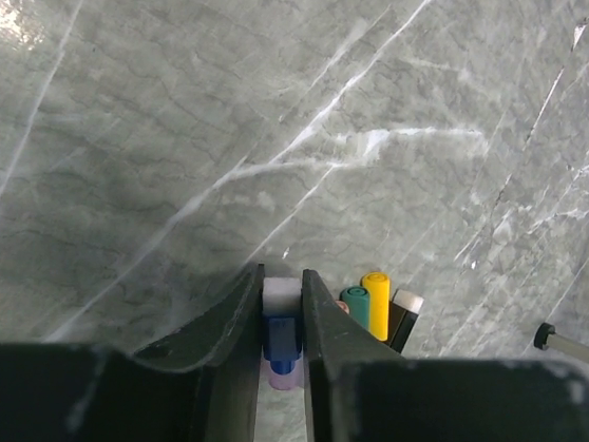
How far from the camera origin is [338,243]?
6.86 inches

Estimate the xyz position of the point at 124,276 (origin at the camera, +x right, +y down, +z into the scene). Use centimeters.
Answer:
(-5.1, 1.7, 12.5)

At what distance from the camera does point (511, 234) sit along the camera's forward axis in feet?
0.88

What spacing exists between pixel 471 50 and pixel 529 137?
86 mm

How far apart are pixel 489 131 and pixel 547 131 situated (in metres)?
0.07

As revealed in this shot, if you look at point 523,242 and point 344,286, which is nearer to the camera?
point 344,286

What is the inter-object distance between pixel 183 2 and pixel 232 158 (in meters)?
0.05

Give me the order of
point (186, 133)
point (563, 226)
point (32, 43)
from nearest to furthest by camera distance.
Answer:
point (32, 43)
point (186, 133)
point (563, 226)

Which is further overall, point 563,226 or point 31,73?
point 563,226

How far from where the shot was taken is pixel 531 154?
258mm

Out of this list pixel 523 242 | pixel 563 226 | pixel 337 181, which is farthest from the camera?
pixel 563 226

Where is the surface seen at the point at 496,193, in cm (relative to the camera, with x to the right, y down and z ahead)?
(12.1, -1.6, 24.3)

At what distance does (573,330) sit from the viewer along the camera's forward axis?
39.6 cm

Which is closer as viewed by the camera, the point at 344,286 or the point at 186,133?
the point at 186,133

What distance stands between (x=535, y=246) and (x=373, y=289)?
0.18 m

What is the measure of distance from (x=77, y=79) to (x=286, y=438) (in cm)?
16.4

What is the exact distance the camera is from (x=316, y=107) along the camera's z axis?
15.1 centimetres

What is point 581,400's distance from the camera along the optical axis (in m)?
0.03

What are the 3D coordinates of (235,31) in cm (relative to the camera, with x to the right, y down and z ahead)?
(-1.8, -5.8, 12.7)

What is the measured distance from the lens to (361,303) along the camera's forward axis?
0.586 ft

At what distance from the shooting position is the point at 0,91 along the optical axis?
0.319 ft

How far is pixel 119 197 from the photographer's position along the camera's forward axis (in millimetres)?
119
